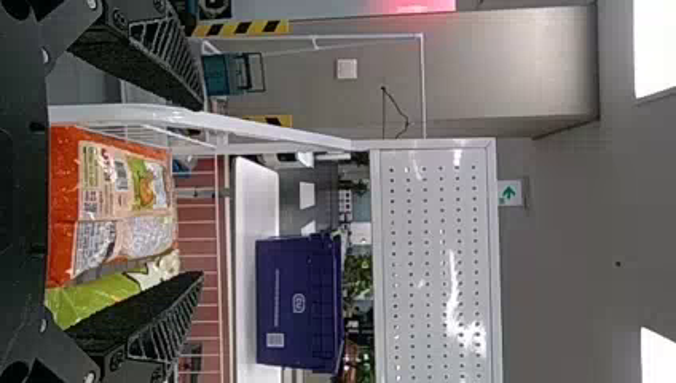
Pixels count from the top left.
What distance is the spot at (276, 329) from the camera at? -> Looks like 4.5 feet.
What distance is the spot at (582, 272) from the camera at? -> Looks like 7.4 feet.
What distance is the spot at (466, 227) from the camera at? -> Looks like 1.7 feet.
What distance is the spot at (544, 319) from the camera at? -> Looks like 8.9 feet.
What distance is the spot at (590, 296) from the camera at? -> Looks like 7.2 feet.
What distance is the spot at (573, 177) from the camera at? -> Looks like 7.8 feet.
Depth reading at the spot at (276, 88)? -> 7.5 feet or so.
Distance, the spot at (466, 227) to the spot at (582, 272)? -> Around 7.5 feet, point to point.
